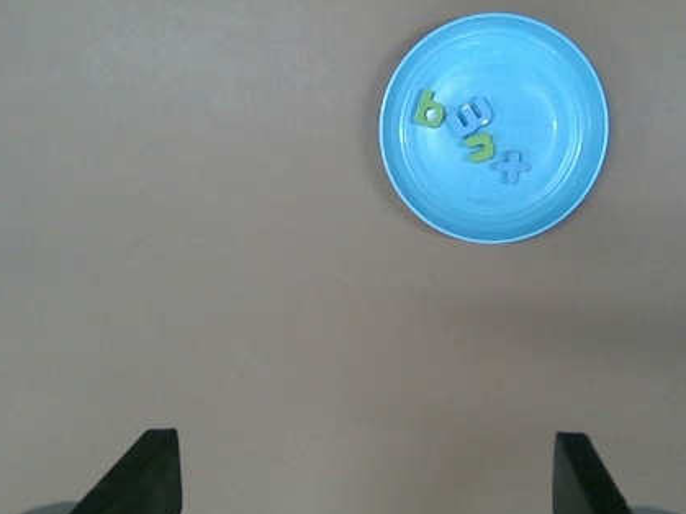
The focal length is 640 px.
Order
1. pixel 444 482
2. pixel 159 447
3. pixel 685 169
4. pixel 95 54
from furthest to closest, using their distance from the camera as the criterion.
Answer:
pixel 444 482 → pixel 95 54 → pixel 685 169 → pixel 159 447

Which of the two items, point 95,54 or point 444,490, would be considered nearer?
point 95,54

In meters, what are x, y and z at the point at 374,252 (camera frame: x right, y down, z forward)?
(0.030, -0.004, 0.599)

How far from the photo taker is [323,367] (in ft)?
2.058

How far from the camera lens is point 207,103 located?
0.590 metres

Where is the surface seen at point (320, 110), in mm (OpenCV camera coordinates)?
(-20, -134, 579)

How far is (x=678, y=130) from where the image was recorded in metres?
0.542

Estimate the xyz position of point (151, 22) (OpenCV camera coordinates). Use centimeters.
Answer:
(-17.2, -21.3, 58.2)

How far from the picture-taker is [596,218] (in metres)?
0.566

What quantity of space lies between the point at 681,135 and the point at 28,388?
675 millimetres

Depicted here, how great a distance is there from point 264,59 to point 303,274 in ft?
0.659

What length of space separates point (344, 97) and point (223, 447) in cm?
36.5

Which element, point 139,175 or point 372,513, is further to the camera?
point 372,513

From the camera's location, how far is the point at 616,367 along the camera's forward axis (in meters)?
0.591

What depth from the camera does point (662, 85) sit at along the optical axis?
1.760 ft

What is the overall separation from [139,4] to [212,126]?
0.126 metres

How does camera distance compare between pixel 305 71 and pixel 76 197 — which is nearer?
pixel 305 71

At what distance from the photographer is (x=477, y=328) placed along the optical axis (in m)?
0.601

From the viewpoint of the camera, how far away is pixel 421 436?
629mm

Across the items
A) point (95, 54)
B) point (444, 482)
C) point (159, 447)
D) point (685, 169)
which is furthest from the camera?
point (444, 482)

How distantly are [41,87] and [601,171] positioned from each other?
0.522 meters

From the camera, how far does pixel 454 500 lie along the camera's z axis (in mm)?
638

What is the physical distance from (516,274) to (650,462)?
234mm
